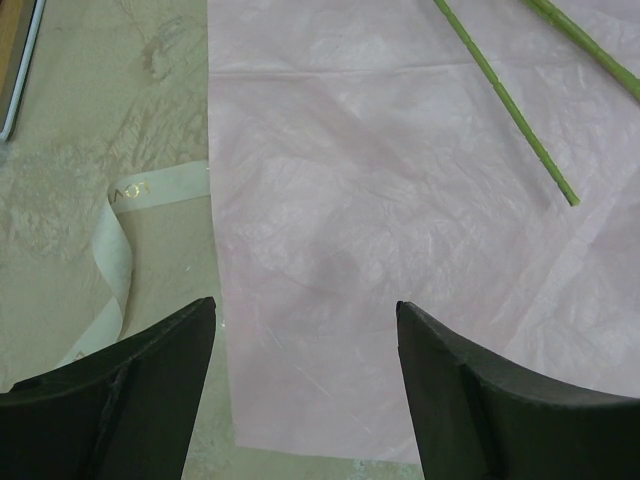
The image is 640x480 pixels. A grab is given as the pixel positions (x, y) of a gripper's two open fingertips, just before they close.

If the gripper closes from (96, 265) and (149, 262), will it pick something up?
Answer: Yes

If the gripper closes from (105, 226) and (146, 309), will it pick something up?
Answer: No

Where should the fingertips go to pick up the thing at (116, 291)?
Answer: [[84, 262], [158, 257]]

